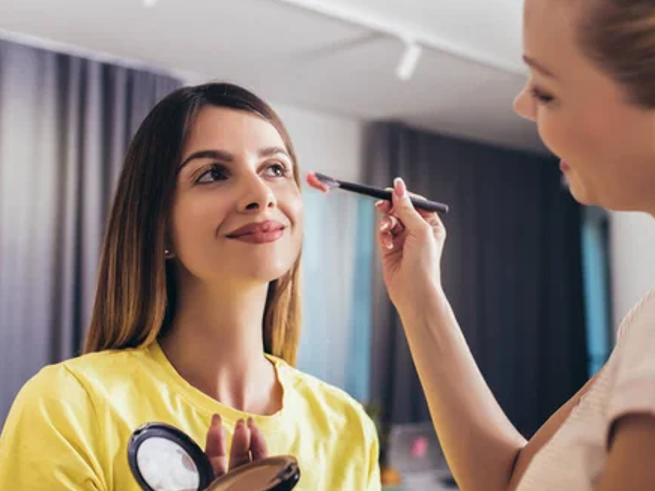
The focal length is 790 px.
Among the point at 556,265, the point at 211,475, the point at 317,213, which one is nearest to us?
the point at 211,475

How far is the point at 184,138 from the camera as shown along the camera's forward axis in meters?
1.14

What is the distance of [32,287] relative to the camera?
2966 millimetres

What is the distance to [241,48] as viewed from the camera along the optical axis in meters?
3.10

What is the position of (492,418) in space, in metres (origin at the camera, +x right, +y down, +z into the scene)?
(0.19, 0.20, 0.91)

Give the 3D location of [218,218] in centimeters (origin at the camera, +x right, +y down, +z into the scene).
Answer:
(-15, -4, 111)

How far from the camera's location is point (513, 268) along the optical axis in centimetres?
442

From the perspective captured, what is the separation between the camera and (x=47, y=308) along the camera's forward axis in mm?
2994

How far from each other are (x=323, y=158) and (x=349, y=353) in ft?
3.17

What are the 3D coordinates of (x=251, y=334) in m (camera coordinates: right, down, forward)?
(-0.11, 0.13, 1.19)

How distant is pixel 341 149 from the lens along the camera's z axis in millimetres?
3965

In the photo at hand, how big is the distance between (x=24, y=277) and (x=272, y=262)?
2.11m

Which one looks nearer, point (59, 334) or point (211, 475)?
point (211, 475)

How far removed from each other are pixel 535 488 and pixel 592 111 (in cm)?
31

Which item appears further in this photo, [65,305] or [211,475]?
[65,305]

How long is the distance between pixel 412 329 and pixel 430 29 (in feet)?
7.35

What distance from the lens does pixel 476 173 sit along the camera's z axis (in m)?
4.34

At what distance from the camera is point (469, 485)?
0.89 metres

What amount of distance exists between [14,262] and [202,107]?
203 cm

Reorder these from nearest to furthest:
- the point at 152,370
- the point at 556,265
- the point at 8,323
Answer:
the point at 152,370 → the point at 8,323 → the point at 556,265

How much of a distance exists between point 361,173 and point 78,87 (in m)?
1.47

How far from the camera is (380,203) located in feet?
3.59

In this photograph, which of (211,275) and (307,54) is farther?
(307,54)
